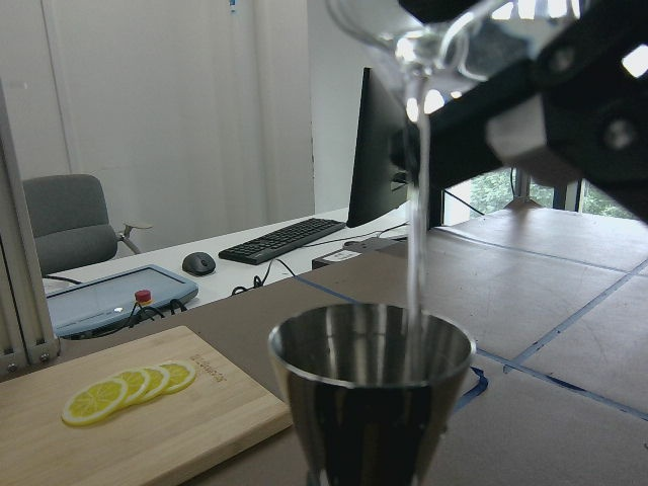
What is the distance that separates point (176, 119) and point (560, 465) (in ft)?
8.51

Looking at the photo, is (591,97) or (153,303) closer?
(591,97)

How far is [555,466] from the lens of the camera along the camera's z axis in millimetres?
373

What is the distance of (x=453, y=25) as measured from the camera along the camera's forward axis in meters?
0.19

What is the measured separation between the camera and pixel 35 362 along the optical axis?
535mm

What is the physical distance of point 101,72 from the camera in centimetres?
229.4

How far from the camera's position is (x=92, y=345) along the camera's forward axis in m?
0.57

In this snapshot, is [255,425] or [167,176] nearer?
[255,425]

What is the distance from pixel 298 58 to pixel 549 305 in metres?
1.96

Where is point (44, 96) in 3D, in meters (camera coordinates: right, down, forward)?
(-1.284, -0.683, 2.147)

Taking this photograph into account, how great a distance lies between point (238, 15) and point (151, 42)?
0.47m

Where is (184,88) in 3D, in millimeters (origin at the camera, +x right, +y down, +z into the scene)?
(-771, -867, 2597)

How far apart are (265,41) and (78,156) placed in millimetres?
1089

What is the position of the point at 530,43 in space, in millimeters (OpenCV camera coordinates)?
(83, -82, 190)

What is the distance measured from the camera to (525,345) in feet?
1.83

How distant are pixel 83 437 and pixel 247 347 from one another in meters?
0.21

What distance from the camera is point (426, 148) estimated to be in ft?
0.59

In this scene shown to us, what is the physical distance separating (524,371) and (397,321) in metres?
0.32

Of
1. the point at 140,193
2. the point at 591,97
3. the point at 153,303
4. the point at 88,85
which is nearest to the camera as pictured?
the point at 591,97

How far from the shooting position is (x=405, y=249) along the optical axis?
942 mm

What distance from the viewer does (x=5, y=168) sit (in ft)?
1.60

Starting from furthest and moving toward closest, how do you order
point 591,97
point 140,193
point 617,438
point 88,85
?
point 140,193 → point 88,85 → point 617,438 → point 591,97
